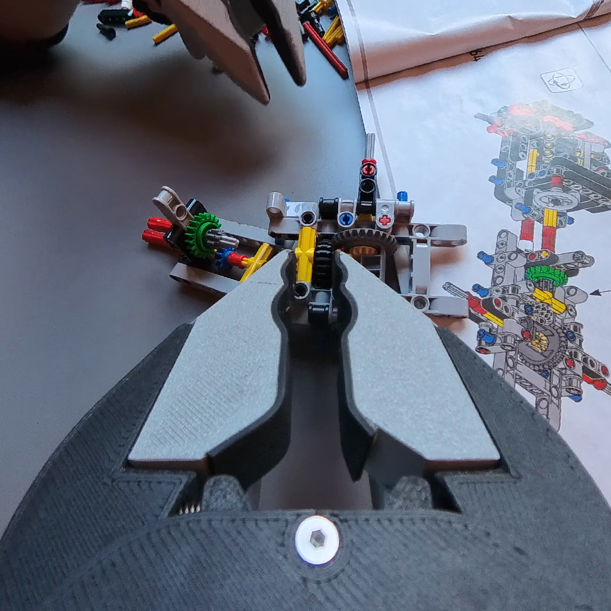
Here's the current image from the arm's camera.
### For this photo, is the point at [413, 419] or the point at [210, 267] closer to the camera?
the point at [413, 419]

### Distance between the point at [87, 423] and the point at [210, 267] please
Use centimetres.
about 12.6 centimetres

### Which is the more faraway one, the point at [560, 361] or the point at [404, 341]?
the point at [560, 361]

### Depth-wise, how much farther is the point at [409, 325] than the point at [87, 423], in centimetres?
about 2.4 centimetres

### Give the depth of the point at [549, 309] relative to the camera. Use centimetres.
about 14.5 centimetres

